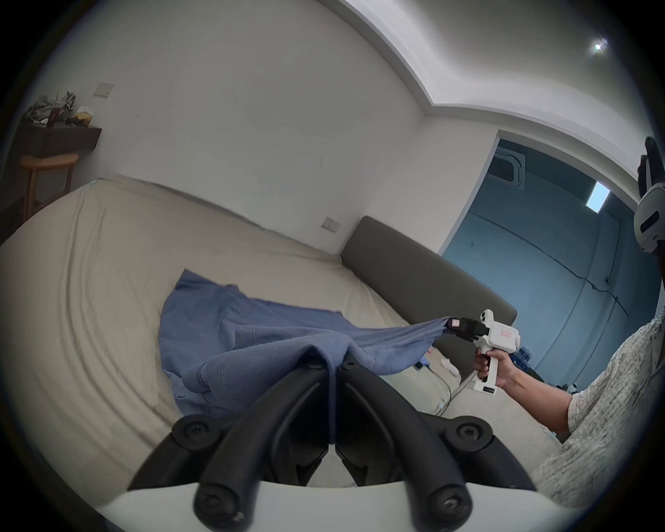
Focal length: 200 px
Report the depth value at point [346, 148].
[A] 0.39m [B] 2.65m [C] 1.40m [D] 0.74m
[C] 1.40m
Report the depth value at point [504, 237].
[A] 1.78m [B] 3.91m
[B] 3.91m
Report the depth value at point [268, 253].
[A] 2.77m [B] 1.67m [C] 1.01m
[C] 1.01m
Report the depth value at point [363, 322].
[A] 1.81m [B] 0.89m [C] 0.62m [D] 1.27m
[B] 0.89m
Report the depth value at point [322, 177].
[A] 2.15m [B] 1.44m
[B] 1.44m
